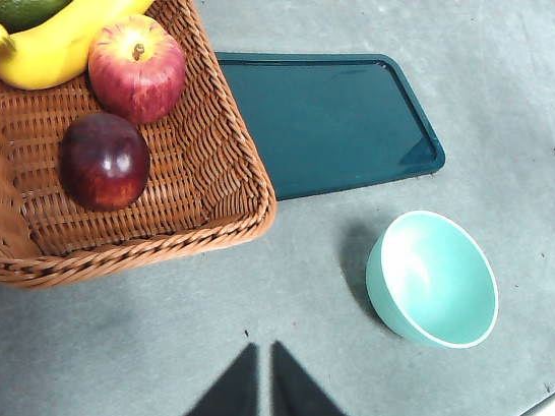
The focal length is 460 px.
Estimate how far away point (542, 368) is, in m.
0.470
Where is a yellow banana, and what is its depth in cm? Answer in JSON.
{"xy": [55, 46], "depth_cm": 32.7}
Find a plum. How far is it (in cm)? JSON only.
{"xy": [105, 161], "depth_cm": 29.3}
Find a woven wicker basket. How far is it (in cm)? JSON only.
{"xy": [228, 173], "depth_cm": 35.9}
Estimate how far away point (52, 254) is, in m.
0.315
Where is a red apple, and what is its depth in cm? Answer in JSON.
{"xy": [136, 67], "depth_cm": 32.5}
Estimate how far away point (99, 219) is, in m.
0.337
